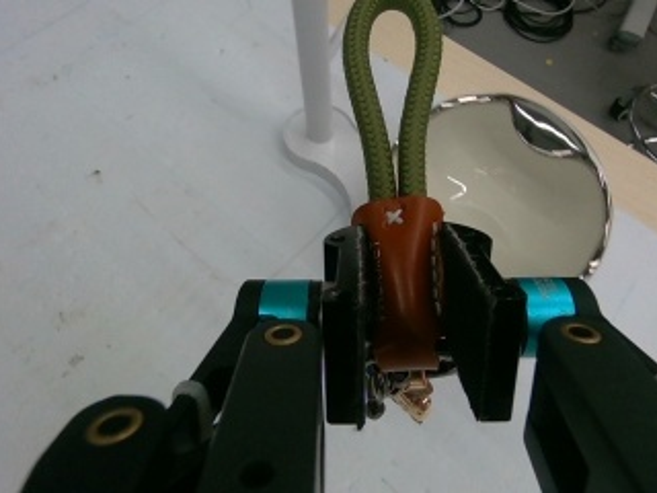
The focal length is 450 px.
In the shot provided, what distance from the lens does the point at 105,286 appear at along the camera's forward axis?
31.8 cm

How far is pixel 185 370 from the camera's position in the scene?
0.958 ft

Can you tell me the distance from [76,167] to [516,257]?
0.332 metres

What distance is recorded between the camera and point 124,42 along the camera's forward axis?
0.419 m

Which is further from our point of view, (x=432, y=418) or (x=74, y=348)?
(x=74, y=348)

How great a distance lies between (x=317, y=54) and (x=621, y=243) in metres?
0.260

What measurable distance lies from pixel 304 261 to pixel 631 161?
300 mm

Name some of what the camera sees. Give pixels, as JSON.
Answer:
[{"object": "small gold clasp", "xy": [415, 397]}, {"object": "keychain strap", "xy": [405, 278]}]

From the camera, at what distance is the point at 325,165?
13.37 inches

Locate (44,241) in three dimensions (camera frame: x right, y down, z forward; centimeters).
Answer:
(-20.5, -0.4, 33.4)

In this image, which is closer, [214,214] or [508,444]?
[508,444]

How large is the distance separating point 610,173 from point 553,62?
1.073m

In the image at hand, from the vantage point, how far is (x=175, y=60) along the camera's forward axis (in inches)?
16.05

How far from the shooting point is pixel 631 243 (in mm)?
322

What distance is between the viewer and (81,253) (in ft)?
1.079

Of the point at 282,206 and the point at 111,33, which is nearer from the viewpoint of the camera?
the point at 282,206

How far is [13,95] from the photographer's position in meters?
0.395

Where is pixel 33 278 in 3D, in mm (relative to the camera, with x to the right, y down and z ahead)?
(-204, 22, 322)
